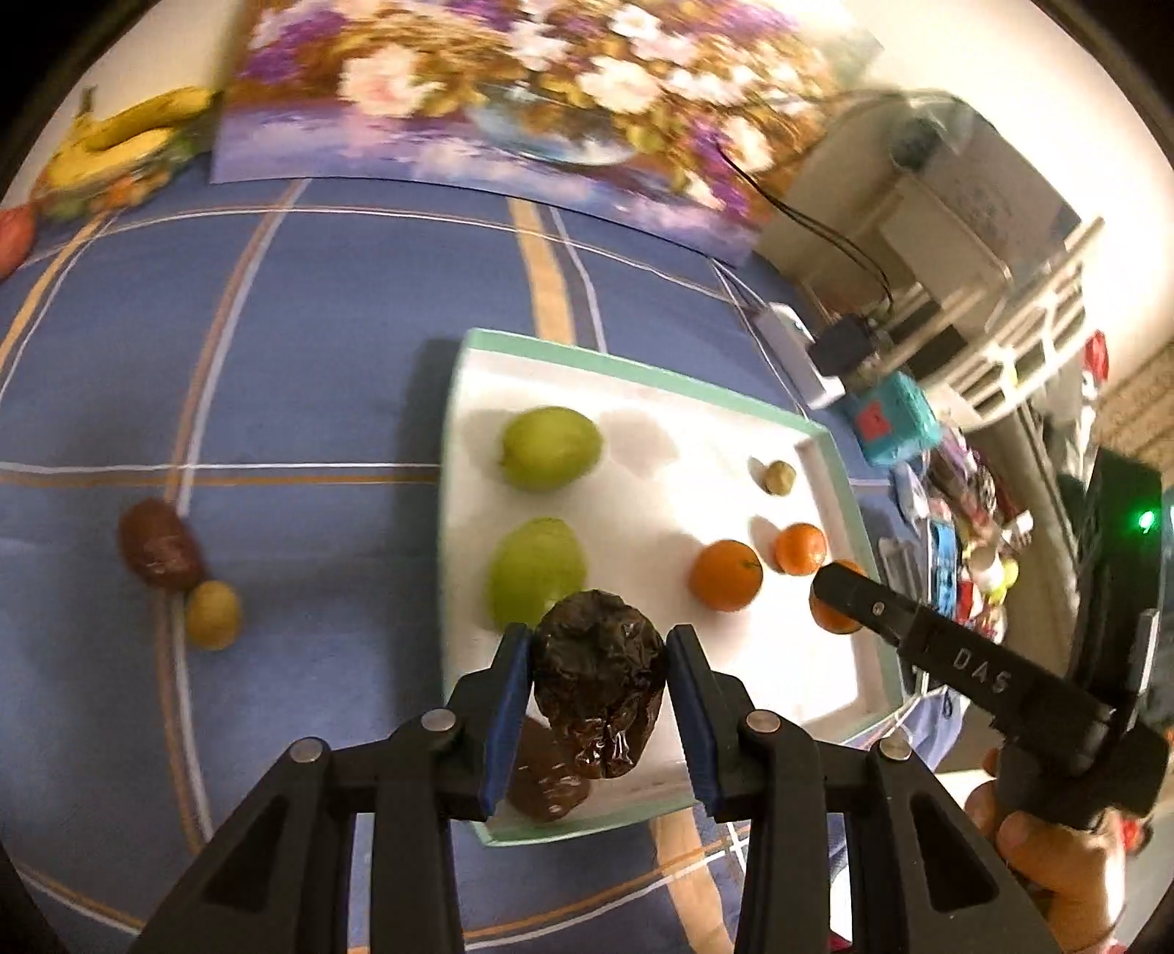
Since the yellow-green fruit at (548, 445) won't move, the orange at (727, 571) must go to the left in the image to meet it.
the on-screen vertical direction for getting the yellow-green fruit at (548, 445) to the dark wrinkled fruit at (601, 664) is down
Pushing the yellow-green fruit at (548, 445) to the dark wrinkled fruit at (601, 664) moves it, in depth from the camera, closer
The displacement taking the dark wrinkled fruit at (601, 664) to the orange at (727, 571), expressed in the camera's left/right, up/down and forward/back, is 6.4 centimetres to the right, 1.0 centimetres up and 10.4 centimetres forward.
